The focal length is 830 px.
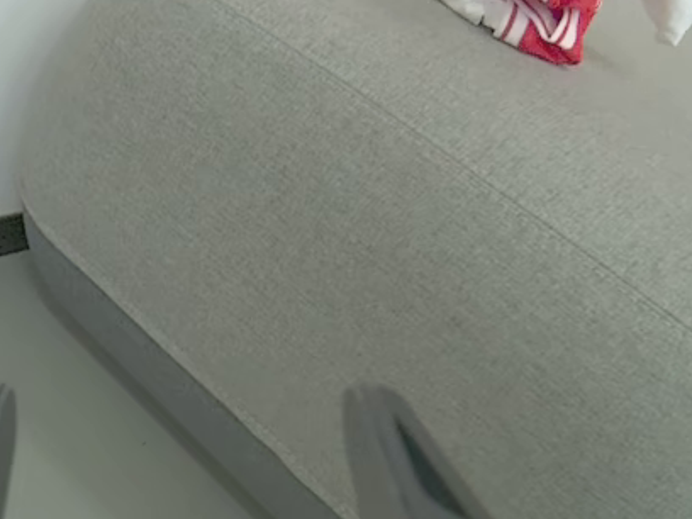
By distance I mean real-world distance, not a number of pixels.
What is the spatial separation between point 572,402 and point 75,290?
0.374 meters

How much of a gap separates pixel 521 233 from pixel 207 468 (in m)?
0.328

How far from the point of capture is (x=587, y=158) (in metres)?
0.461

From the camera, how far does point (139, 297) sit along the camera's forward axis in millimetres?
560

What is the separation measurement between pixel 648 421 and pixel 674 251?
0.082 metres

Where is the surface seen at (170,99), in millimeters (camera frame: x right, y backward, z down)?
(-108, -510, -99)

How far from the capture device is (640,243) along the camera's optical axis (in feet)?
1.415

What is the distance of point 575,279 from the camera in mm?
427

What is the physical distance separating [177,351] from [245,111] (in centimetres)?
17.2

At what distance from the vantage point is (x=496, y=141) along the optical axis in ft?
1.500

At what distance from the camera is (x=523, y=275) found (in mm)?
434

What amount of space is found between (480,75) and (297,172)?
11.5cm

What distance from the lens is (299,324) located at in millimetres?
491

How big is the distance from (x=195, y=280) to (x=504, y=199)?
0.197 m

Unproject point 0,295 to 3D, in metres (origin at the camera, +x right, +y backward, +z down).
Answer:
(-0.297, -0.683, 0.031)

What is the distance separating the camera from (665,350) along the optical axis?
415mm

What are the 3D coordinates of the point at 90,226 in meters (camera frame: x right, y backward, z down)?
(-0.180, -0.571, -0.024)

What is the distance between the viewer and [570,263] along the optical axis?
1.406 ft
